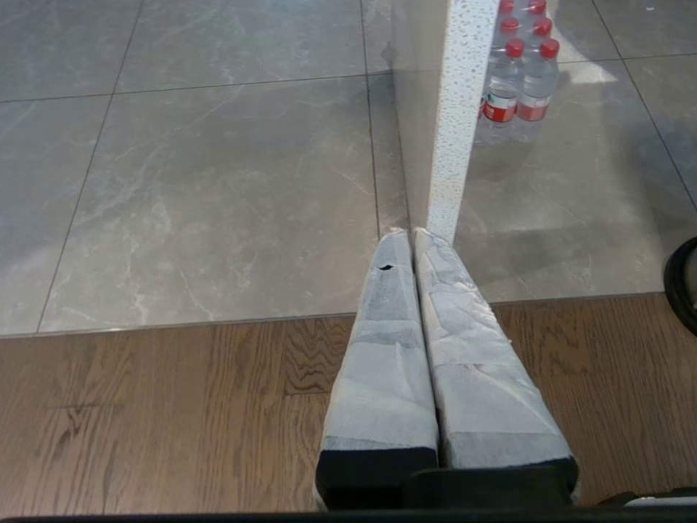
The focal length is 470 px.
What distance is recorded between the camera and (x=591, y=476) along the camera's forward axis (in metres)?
0.661

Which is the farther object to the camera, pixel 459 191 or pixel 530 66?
pixel 530 66

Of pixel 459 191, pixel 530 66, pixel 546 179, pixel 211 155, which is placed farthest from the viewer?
pixel 211 155

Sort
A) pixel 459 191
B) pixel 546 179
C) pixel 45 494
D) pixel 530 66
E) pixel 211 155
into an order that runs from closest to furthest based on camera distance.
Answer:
pixel 459 191 → pixel 45 494 → pixel 530 66 → pixel 546 179 → pixel 211 155

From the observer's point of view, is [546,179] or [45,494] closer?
[45,494]

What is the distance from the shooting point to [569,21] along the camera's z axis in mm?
1176

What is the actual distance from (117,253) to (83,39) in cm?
72.4

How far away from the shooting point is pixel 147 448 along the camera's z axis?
28.33 inches

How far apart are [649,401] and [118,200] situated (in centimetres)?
102.9

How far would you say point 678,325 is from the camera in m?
0.758

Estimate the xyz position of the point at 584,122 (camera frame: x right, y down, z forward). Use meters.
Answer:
(0.511, -0.300, 0.999)

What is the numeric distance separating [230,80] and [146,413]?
0.784 metres

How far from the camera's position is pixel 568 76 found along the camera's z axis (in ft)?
3.529

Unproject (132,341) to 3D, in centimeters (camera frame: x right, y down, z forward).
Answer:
(-36.6, 13.7, 81.2)

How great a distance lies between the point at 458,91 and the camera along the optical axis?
1.439 ft

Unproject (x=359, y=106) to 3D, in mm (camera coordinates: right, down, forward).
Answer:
(24, -349, 1071)

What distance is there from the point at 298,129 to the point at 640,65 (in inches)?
32.06

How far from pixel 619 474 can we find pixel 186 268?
0.783 m

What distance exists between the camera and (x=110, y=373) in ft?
2.578

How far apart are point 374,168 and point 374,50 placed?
38.2cm

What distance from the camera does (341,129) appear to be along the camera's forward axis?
1.037 metres

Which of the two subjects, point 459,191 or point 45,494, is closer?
point 459,191

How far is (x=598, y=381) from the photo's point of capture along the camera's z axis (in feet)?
2.375
